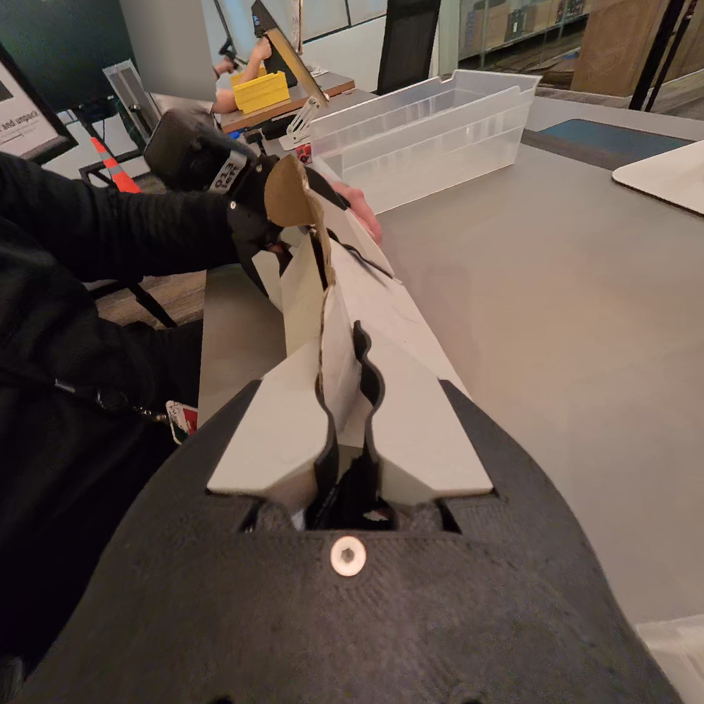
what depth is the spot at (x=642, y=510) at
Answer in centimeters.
16.6 centimeters from the camera.

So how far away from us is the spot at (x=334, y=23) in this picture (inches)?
The depth is 149.8 inches.

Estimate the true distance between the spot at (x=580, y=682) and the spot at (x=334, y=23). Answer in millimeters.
Around 5701 millimeters.

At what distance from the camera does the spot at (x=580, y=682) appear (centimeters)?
Close to 3.8 centimeters.

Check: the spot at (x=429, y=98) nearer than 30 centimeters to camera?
No.

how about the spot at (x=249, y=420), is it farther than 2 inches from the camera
Yes.

